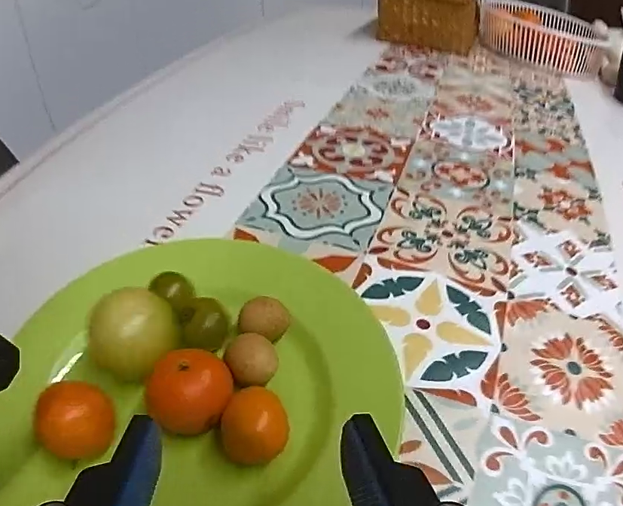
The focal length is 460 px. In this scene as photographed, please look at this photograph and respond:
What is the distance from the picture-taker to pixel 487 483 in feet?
0.624

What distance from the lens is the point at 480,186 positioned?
0.378 metres

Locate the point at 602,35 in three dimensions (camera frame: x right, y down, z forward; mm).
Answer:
(542, -407, 663)

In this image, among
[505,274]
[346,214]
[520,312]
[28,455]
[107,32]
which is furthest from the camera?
[107,32]

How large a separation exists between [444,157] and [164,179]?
25.2 centimetres

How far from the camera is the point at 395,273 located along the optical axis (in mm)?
297

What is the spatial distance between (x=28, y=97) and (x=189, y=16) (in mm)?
660

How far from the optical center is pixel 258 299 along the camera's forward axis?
24.1cm

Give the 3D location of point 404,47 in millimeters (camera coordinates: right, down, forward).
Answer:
(159, -336, 697)

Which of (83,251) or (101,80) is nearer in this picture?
(83,251)

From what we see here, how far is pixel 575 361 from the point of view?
242 millimetres

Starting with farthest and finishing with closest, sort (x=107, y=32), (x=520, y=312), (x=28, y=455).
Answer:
(x=107, y=32), (x=520, y=312), (x=28, y=455)

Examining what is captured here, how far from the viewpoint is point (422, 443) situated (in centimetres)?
20.8

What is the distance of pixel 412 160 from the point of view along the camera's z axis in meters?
0.407

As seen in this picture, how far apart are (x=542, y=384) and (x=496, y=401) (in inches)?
1.33

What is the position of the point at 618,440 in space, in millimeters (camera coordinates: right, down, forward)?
(174, 96, 201)

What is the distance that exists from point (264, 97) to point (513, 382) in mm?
419

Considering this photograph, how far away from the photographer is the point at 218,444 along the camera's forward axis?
201mm

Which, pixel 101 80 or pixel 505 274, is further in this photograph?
pixel 101 80

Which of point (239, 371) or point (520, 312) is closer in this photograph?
point (239, 371)

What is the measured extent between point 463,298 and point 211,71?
19.23 inches

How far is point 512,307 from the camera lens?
27.4 cm

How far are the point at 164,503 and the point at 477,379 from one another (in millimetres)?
172
